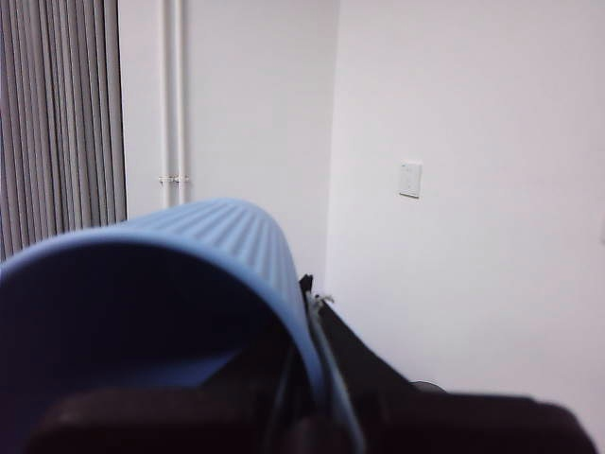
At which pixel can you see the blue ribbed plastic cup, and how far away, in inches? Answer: (222, 241), 4 inches
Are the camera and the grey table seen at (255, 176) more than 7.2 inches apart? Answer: I don't see a grey table.
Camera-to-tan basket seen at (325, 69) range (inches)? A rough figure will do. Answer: I'd need a view that shows the tan basket, and this one doesn't.
